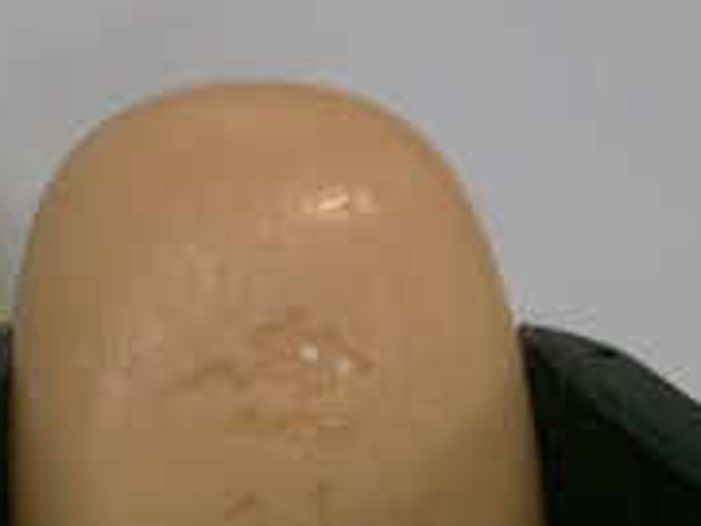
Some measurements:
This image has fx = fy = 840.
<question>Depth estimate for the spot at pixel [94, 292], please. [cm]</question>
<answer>7.9 cm</answer>
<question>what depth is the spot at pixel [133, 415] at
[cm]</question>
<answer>7.5 cm</answer>
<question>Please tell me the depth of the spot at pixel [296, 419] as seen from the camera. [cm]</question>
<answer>7.6 cm</answer>
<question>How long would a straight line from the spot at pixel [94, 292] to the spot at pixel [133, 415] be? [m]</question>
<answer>0.013 m</answer>
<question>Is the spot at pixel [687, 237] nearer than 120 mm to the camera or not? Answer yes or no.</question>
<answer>no</answer>
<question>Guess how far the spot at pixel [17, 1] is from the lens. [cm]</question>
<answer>23.5 cm</answer>
